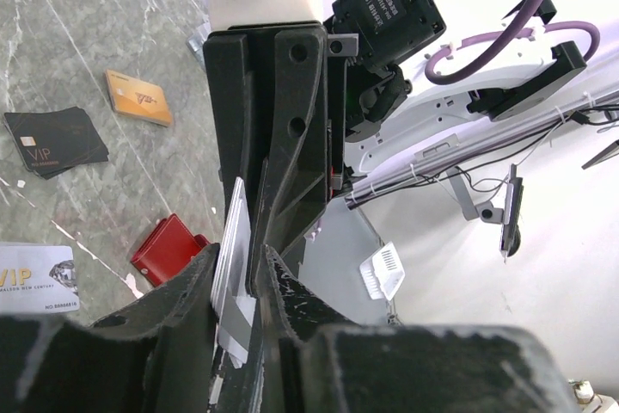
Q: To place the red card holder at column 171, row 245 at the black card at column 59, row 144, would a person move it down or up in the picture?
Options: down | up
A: up
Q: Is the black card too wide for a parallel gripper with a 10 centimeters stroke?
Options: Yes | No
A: No
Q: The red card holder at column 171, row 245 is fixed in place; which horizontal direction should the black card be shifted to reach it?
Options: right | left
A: right
